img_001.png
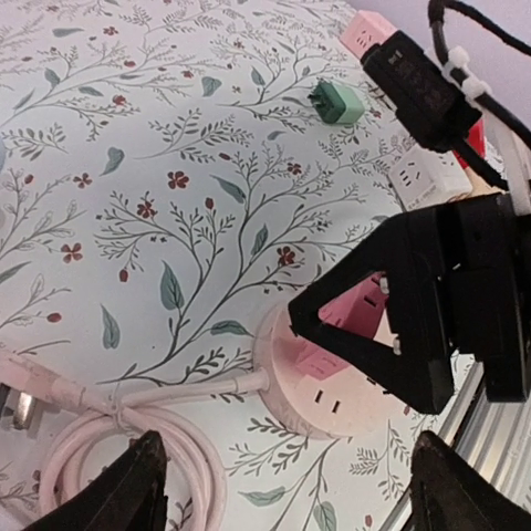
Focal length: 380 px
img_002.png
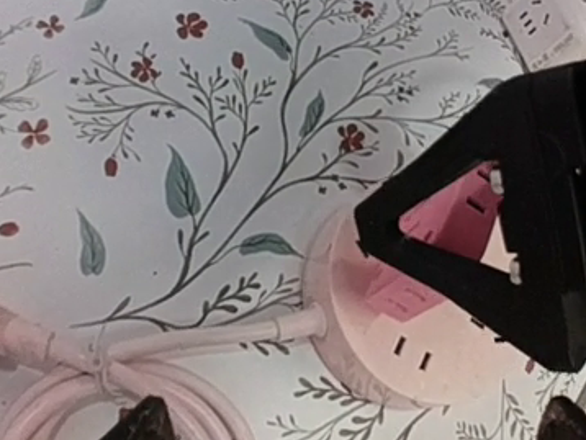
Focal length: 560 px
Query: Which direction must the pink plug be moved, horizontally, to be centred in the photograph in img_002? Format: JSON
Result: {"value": "left"}
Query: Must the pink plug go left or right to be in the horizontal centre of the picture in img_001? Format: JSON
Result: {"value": "left"}
